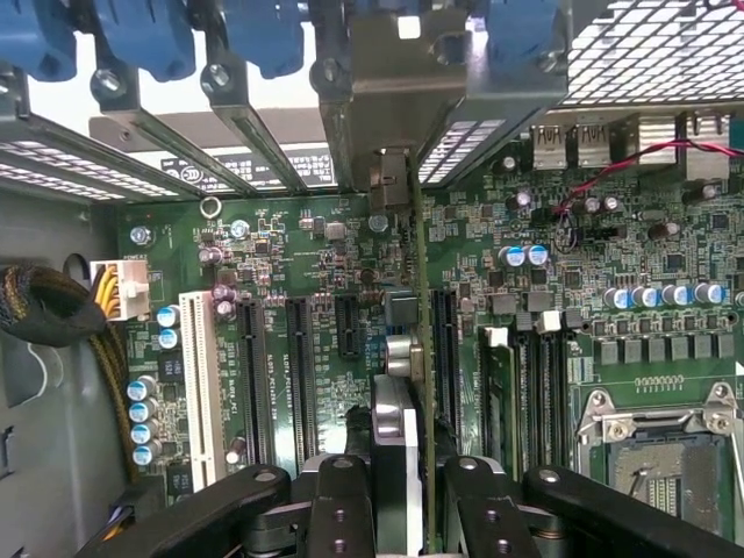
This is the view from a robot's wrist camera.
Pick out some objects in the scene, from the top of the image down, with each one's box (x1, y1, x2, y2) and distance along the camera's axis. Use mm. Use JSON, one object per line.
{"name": "red and black wire", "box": [555, 138, 744, 214], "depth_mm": 167}
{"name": "green computer motherboard", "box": [120, 166, 744, 538], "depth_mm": 196}
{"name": "white power connector", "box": [90, 259, 150, 321], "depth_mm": 176}

